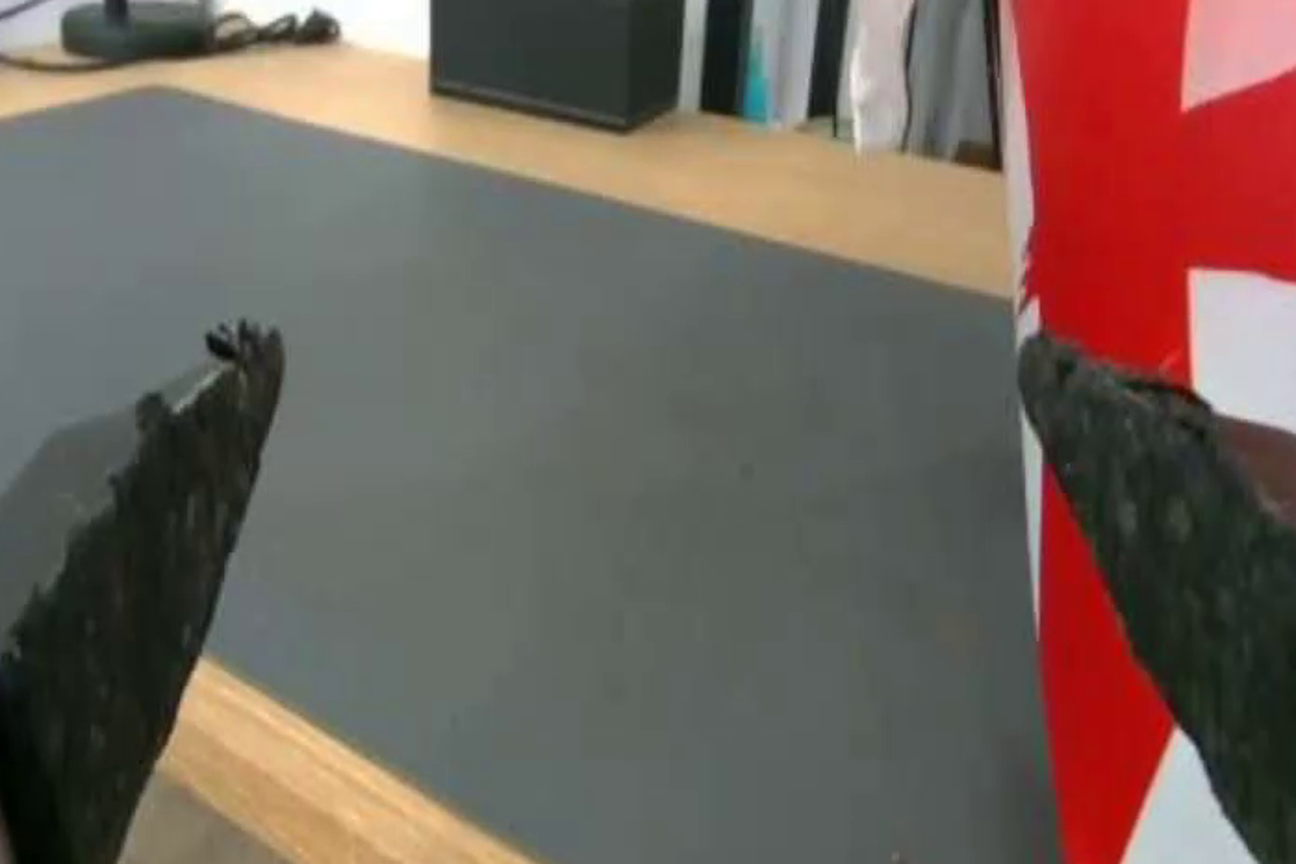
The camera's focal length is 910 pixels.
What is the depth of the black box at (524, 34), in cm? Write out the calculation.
Real size ≈ 22.3 cm
Edges: (431, 24), (680, 52)
Size in pixels = √((680 - 431)² + (52 - 24)²) = 251 px
Distance from the camera = focal length × real size / size in pixels = 910 × 22.3 / 251 = 80.8 cm
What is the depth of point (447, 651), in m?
0.28
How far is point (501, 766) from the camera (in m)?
0.25
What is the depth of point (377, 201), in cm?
59.1
